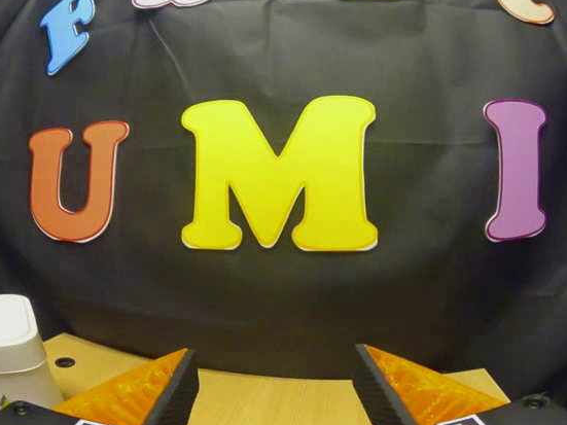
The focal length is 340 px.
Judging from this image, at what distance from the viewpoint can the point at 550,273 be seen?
1.710 feet

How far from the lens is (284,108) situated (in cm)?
57.2

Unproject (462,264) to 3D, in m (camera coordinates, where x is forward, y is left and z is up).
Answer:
(0.545, -0.335, -0.113)

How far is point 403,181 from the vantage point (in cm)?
54.5

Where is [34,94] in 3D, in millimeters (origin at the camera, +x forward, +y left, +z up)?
(623, 650, 348)

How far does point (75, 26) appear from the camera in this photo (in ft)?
2.055

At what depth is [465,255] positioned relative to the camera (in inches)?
21.32

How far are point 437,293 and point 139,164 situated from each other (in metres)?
0.643

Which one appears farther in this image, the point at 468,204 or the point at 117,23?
the point at 117,23

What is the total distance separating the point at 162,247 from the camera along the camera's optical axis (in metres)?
0.599

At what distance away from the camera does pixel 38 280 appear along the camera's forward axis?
2.062 ft

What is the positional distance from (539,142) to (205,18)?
0.773 m

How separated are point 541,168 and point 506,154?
0.099 meters

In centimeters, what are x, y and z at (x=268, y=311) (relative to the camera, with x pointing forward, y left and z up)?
(59.6, 2.8, -21.2)

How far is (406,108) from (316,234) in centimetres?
31.0

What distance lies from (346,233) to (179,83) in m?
0.462

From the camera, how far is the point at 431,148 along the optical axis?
53.8 cm

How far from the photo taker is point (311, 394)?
583 millimetres

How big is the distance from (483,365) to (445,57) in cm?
78.4
